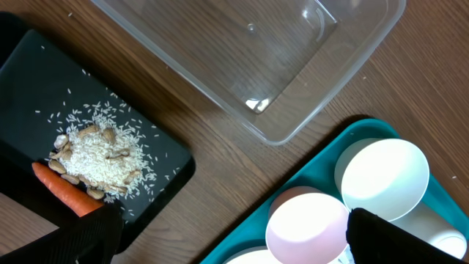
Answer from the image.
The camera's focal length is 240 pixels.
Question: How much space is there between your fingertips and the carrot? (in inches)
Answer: 12.0 inches.

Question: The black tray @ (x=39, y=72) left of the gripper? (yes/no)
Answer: Yes.

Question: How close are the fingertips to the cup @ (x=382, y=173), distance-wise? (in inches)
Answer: 13.0 inches.

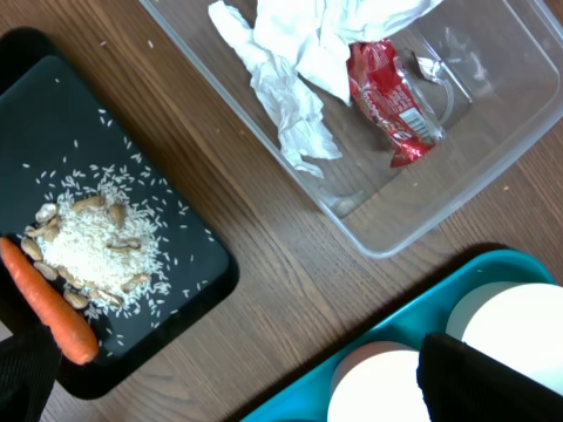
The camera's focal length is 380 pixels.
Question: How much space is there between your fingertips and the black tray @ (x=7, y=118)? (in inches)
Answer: 13.0 inches.

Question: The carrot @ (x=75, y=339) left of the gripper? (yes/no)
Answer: Yes.

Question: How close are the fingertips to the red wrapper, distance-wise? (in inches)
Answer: 11.2 inches.

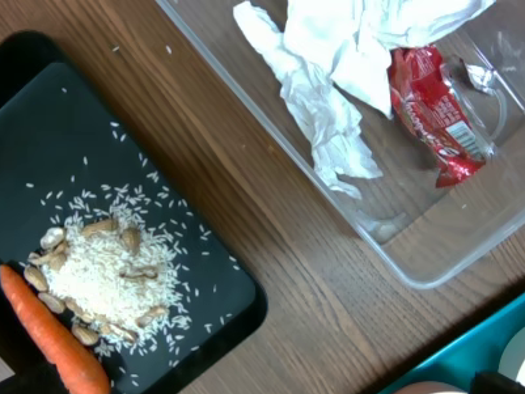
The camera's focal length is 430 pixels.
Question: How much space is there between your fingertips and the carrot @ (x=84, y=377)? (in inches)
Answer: 11.0 inches.

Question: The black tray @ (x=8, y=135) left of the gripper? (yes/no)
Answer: Yes.

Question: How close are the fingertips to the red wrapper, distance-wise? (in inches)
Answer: 11.1 inches.

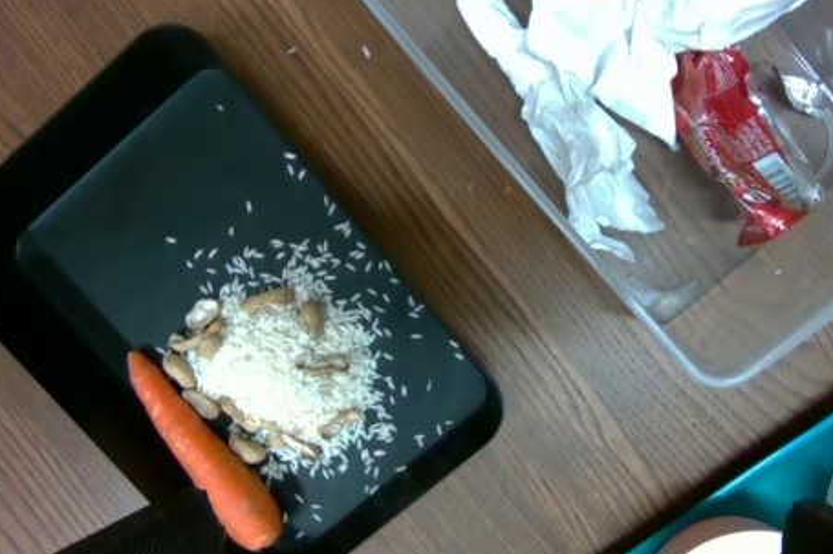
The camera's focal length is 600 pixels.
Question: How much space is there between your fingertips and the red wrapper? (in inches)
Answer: 10.9 inches.

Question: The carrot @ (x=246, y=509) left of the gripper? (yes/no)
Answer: Yes.

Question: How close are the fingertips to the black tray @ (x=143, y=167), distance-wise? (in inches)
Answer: 13.0 inches.

